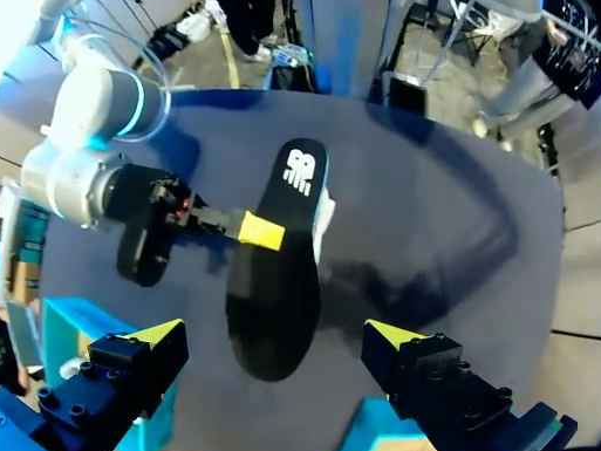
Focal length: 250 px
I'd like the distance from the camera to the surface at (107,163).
Somewhere near 20 cm.
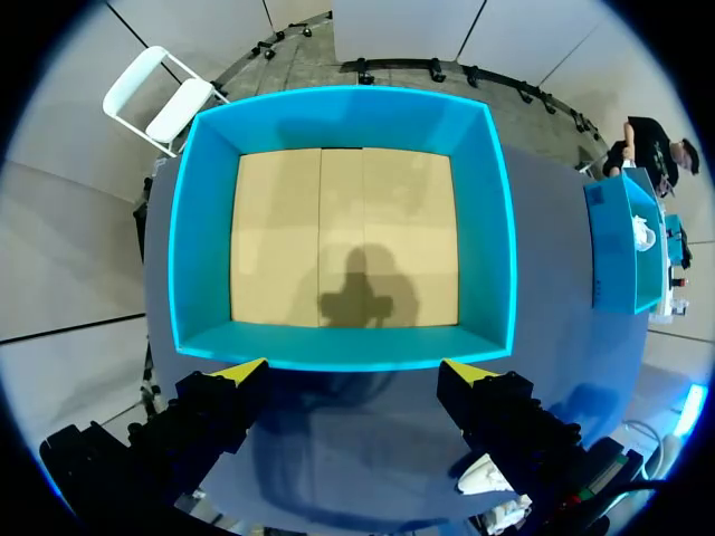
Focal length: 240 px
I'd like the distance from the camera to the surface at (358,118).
Somewhere near 26 cm.
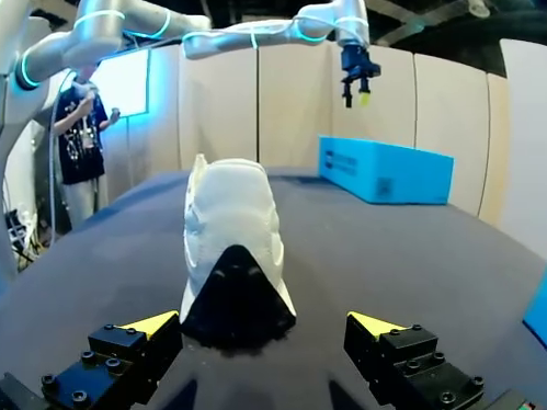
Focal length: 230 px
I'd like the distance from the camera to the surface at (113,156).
Somewhere near 170 cm.
